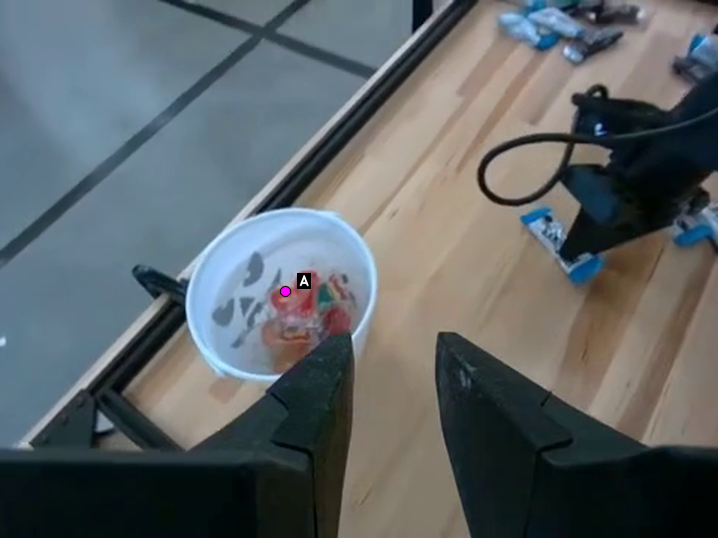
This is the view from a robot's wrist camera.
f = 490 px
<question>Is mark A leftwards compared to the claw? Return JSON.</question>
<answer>{"answer": true}</answer>
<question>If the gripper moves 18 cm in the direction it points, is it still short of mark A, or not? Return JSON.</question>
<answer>{"answer": true}</answer>
